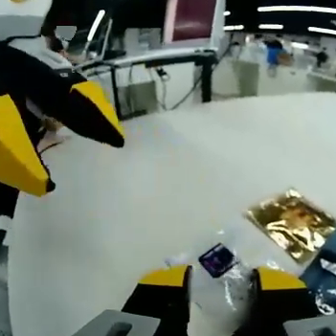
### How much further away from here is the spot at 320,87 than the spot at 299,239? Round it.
The spot at 320,87 is farther by 163cm.

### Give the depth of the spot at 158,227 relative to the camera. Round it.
I'd estimate 16cm.

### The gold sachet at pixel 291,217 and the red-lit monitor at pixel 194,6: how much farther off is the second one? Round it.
Something like 31cm.

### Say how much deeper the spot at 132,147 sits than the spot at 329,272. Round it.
It's 21cm deeper.

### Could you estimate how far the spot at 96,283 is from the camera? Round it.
It's about 12cm away.

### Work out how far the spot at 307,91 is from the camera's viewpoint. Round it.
Estimated at 179cm.

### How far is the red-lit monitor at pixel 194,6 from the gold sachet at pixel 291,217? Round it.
Just about 60cm.

